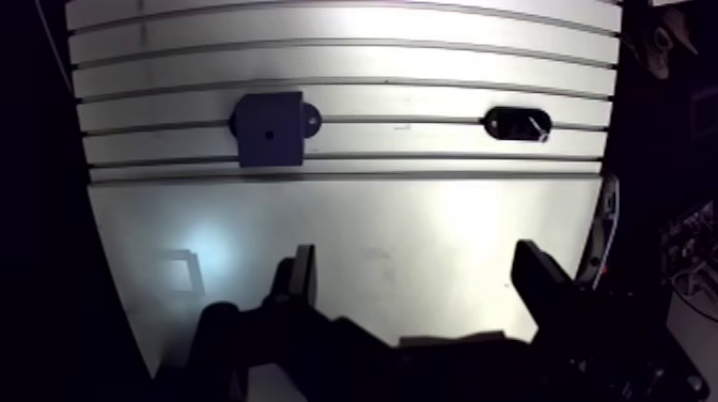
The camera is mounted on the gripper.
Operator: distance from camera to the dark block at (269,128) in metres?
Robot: roughly 0.449 metres
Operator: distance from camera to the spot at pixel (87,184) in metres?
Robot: roughly 0.530 metres
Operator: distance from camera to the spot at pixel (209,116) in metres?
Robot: roughly 0.506 metres
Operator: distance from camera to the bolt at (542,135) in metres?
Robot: roughly 0.486 metres
